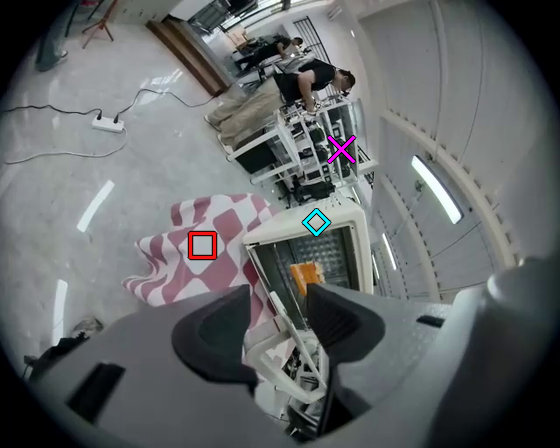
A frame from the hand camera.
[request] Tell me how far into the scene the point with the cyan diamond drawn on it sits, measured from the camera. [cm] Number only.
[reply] 22
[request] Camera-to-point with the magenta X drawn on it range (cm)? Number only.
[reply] 229
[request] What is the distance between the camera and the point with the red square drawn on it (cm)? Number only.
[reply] 22
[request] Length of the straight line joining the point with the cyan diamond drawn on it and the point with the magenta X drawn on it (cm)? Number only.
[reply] 281
